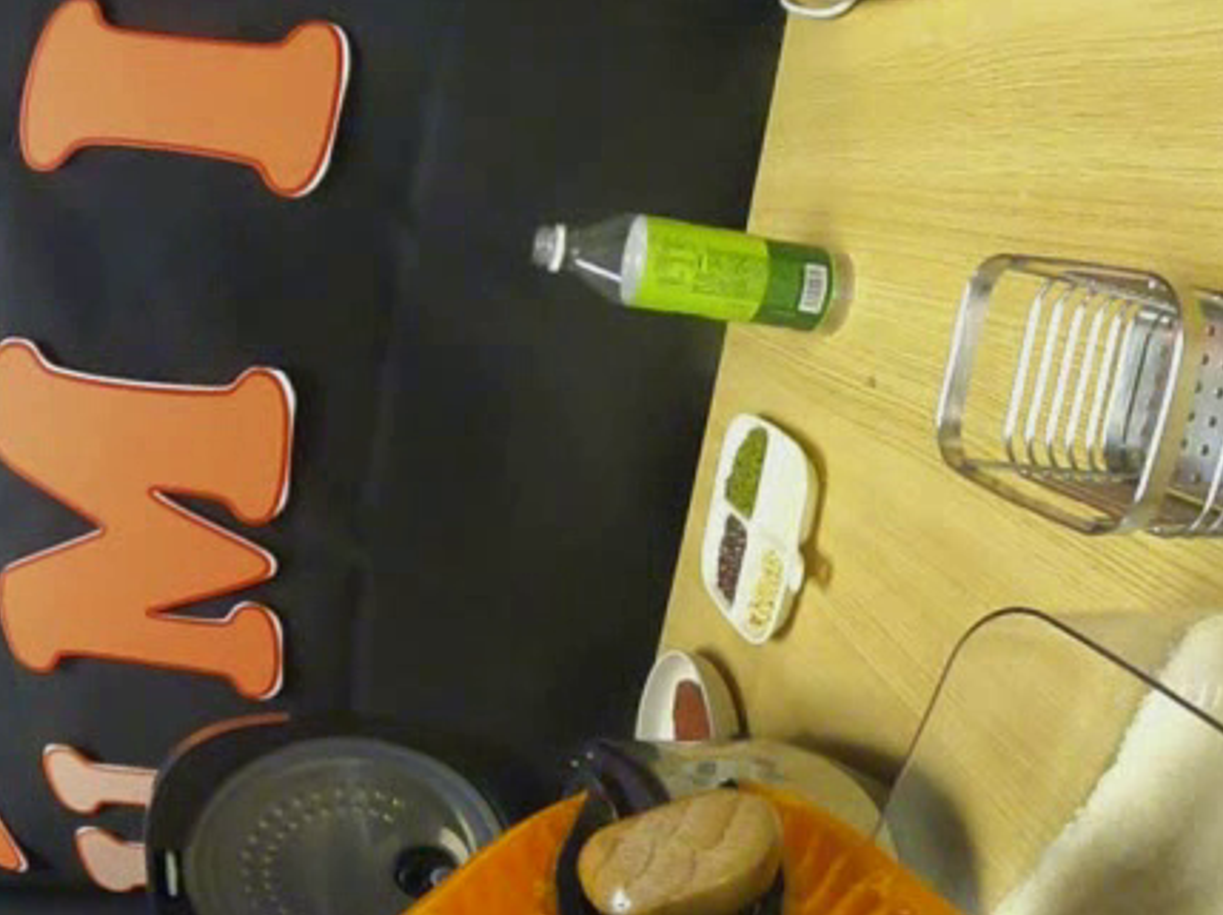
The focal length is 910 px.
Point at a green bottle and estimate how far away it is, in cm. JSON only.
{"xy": [665, 263], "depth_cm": 55.8}
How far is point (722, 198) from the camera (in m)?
0.82
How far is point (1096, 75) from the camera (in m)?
0.36
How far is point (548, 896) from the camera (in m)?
0.10
